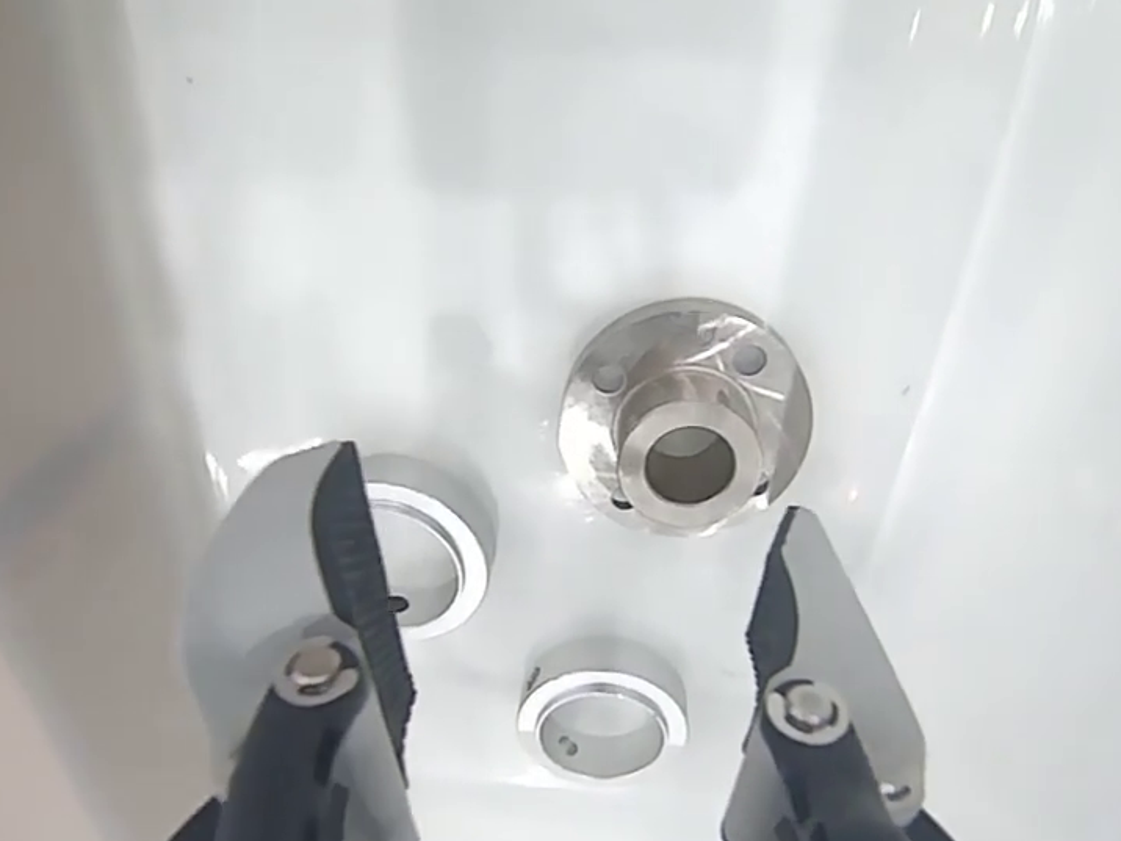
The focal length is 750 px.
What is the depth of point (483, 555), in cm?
18.6
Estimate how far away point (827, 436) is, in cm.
17.5
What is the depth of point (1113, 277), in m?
0.15
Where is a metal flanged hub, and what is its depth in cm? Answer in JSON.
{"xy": [688, 401], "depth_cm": 14.7}
